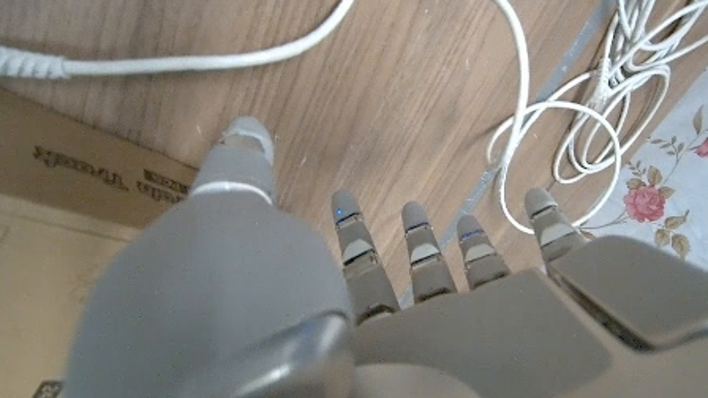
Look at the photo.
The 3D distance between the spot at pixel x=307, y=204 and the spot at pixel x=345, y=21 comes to 11.9 centimetres.
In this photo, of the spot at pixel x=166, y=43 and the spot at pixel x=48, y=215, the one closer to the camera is the spot at pixel x=48, y=215.
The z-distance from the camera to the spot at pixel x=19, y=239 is 13.3 centimetres.
